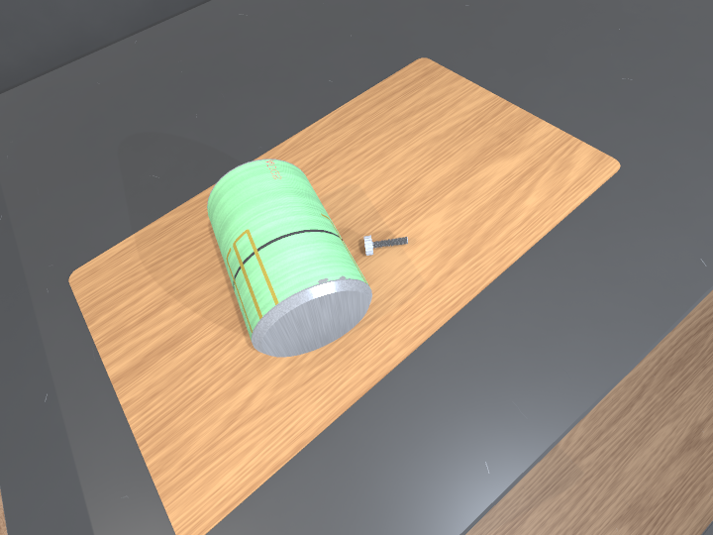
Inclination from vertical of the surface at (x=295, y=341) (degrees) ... 0
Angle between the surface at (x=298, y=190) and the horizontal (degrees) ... 42
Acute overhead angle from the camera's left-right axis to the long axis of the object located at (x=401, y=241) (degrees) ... 5
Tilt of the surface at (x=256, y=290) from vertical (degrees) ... 57
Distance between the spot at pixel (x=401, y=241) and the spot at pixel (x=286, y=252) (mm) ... 102
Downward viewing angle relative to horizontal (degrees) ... 60
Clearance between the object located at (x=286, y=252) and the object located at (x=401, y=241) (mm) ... 21
